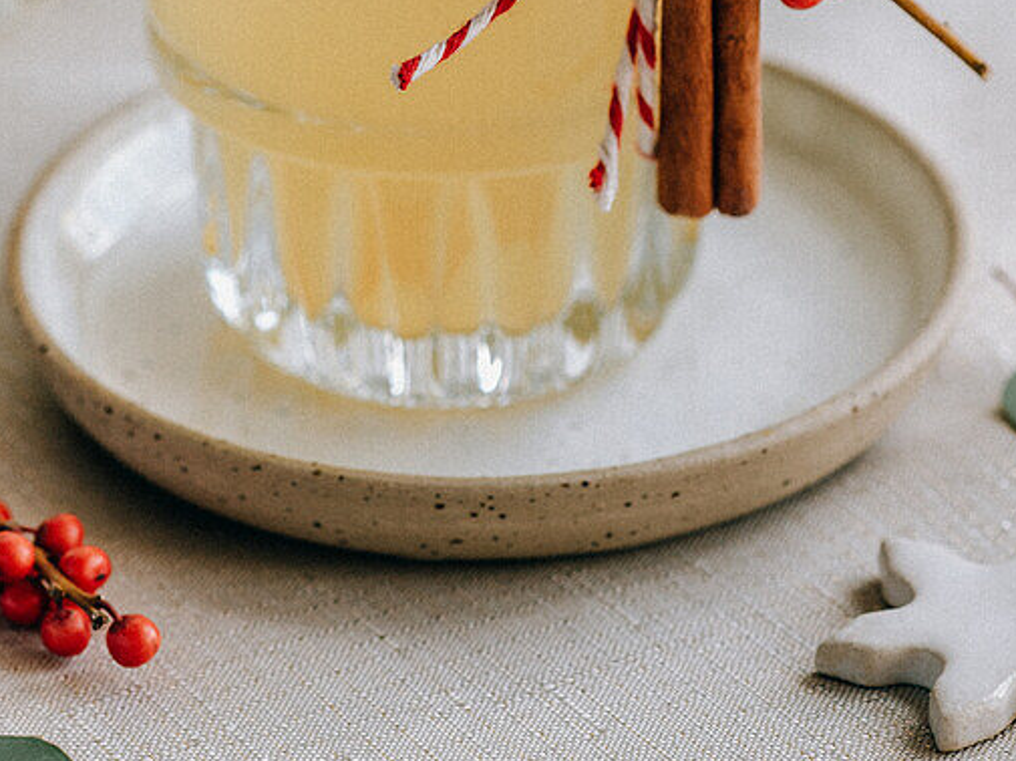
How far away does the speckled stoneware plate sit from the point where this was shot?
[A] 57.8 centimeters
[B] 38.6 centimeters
A
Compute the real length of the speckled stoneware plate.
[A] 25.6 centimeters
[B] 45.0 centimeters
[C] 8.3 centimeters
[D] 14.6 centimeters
D
